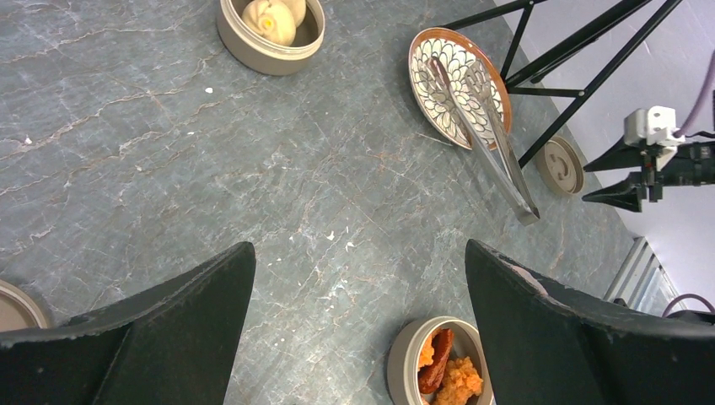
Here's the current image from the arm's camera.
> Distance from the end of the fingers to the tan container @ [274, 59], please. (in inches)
12.3 inches
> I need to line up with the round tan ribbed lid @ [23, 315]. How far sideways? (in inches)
Left by 9.5 inches
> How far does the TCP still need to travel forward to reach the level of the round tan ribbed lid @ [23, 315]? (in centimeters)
2.3 centimeters
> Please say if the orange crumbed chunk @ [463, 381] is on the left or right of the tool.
Right
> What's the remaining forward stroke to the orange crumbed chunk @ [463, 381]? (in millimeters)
21 millimeters
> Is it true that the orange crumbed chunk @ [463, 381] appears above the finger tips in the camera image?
No
